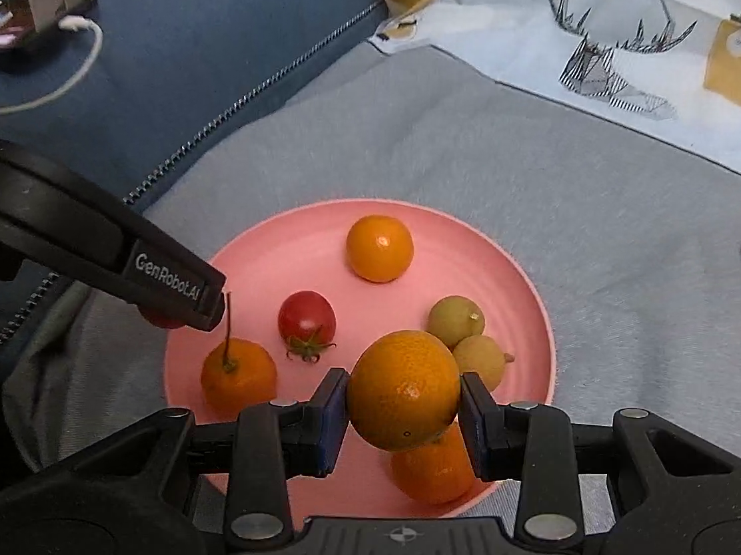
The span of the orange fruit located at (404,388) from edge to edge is 30 mm.
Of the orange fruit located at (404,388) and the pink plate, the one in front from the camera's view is the orange fruit.
